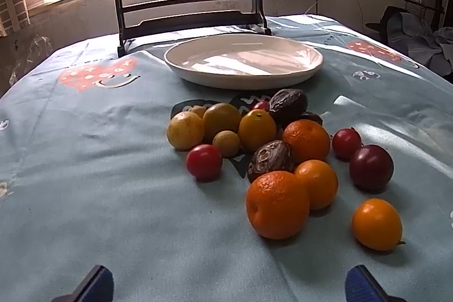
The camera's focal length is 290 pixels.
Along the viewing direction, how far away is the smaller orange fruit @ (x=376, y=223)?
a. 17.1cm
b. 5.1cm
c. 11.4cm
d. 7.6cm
a
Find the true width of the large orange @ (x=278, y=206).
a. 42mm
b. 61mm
a
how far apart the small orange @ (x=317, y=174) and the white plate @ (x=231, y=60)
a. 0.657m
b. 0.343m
b
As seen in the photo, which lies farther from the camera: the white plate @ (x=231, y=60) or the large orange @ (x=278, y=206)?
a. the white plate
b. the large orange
a
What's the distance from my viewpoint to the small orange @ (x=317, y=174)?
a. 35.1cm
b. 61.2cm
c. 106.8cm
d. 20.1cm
d
